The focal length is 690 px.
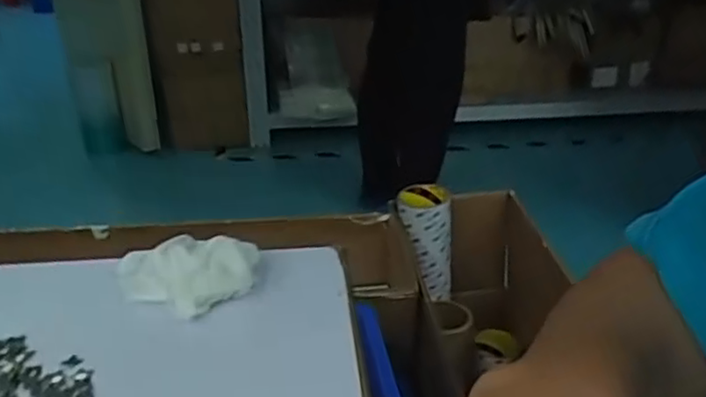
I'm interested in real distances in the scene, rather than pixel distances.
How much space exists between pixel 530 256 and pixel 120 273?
1109 mm

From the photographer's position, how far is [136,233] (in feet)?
3.818

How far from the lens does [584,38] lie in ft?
8.490

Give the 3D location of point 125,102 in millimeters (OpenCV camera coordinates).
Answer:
(-732, -309, 2202)

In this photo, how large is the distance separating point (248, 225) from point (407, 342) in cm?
34.4

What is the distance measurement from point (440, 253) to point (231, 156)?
1.835m

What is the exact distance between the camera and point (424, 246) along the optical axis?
46.02 inches

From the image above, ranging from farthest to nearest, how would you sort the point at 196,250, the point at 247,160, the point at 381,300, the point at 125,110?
the point at 247,160
the point at 125,110
the point at 381,300
the point at 196,250

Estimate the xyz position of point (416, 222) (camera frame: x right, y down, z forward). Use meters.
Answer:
(0.108, 0.041, 1.160)

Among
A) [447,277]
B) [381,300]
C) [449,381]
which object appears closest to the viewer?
[381,300]

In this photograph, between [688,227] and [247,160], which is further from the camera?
[247,160]

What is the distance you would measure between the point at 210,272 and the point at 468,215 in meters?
0.961

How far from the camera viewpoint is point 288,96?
293.1 cm

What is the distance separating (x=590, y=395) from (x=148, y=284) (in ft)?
0.699

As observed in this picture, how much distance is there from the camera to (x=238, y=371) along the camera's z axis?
1.260 ft

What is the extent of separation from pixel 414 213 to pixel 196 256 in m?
0.833

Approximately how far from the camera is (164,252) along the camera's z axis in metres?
0.349

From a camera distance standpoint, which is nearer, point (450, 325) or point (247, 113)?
point (450, 325)

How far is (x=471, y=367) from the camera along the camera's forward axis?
1.126m

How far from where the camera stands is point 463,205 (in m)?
1.232

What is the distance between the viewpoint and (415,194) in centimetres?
118.7

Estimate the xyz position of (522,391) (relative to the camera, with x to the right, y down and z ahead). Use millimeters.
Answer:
(57, 64, 229)

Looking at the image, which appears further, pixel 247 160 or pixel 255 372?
pixel 247 160
